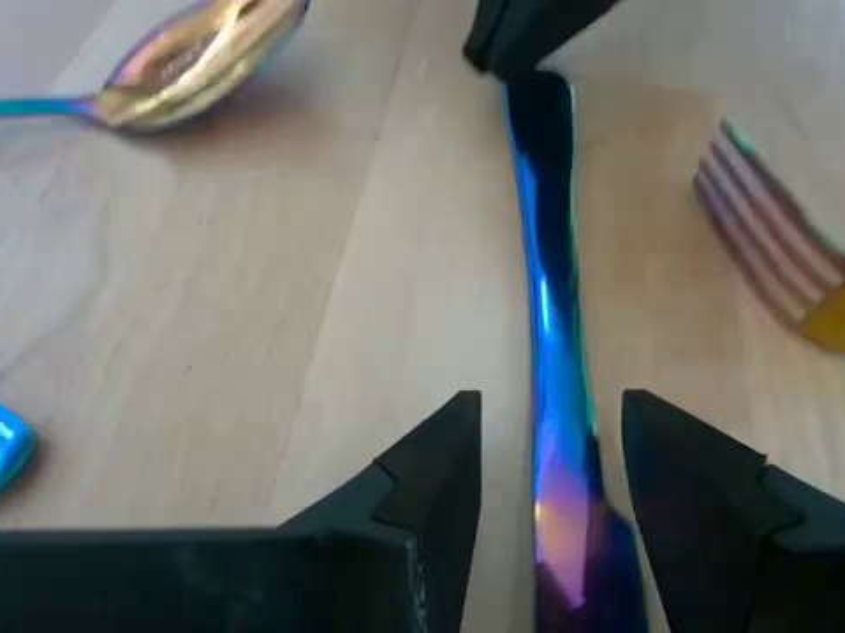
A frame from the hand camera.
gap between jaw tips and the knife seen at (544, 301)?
28 millimeters.
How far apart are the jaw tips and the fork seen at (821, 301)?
63 millimeters.
